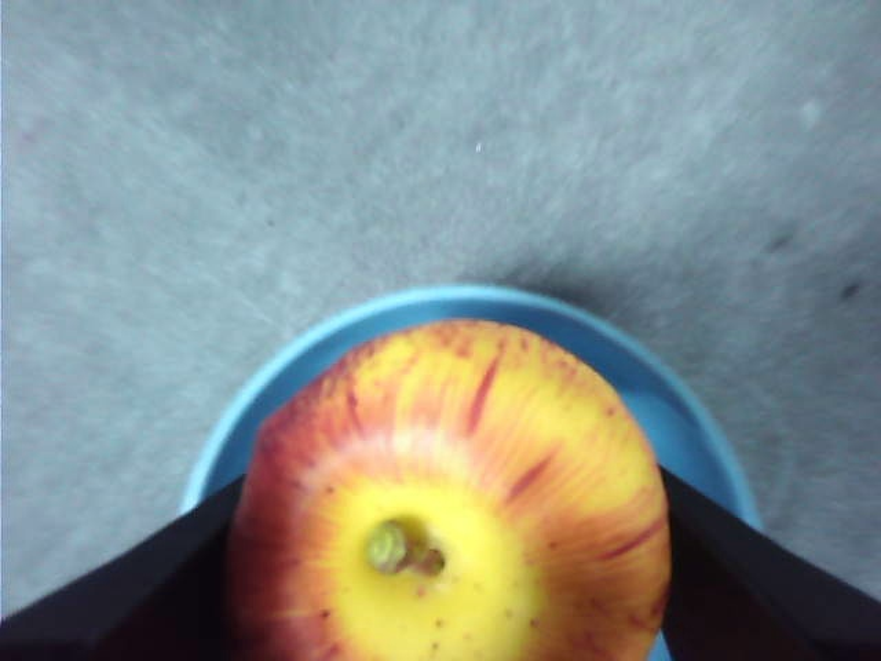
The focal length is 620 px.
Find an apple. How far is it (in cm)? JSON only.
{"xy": [454, 499], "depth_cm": 8.0}
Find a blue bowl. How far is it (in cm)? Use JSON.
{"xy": [690, 444], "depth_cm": 13.1}
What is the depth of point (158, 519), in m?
0.192
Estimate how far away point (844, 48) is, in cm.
19.1
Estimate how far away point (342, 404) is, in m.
0.083
